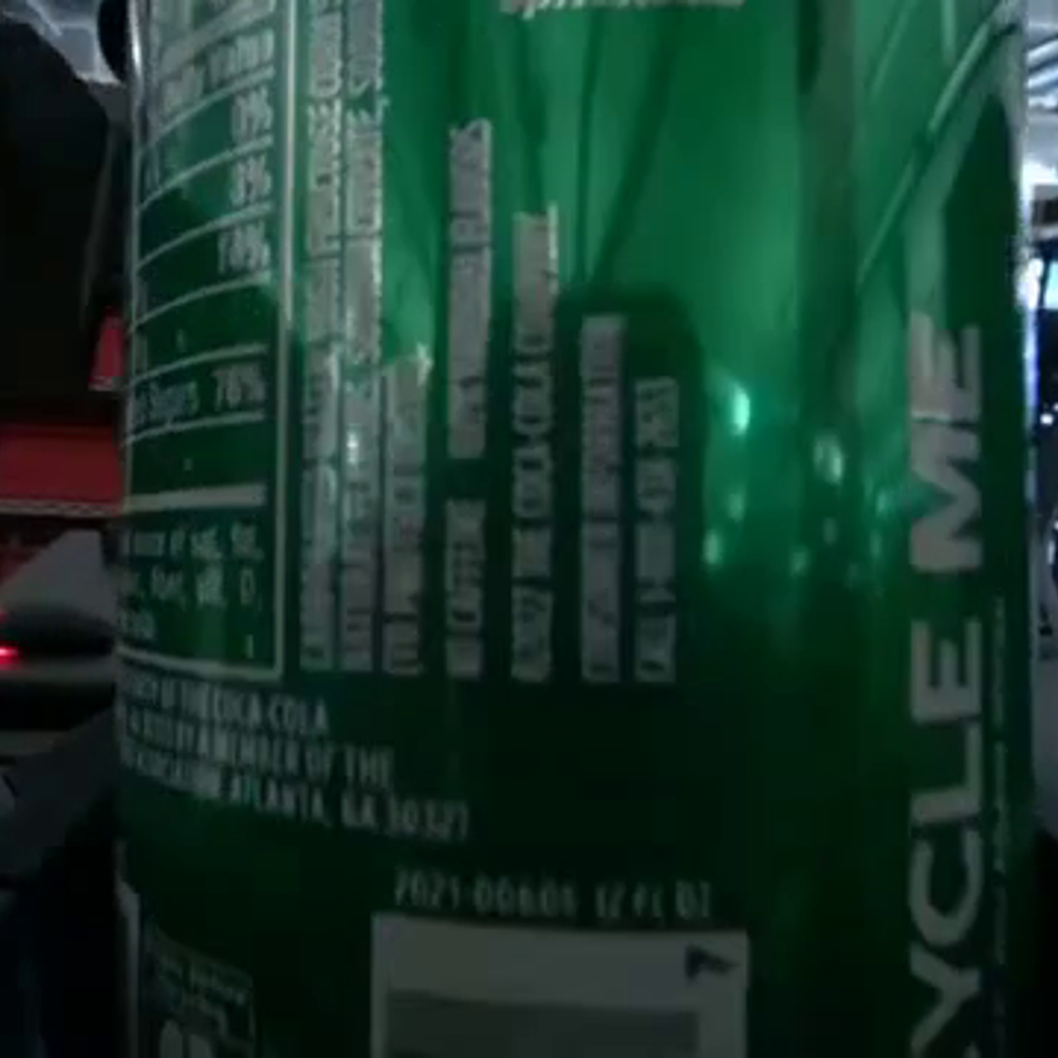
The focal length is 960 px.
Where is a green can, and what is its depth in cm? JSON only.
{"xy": [580, 606], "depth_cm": 5.6}
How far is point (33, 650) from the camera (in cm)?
83.9
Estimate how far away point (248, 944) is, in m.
0.060
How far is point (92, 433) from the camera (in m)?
2.563
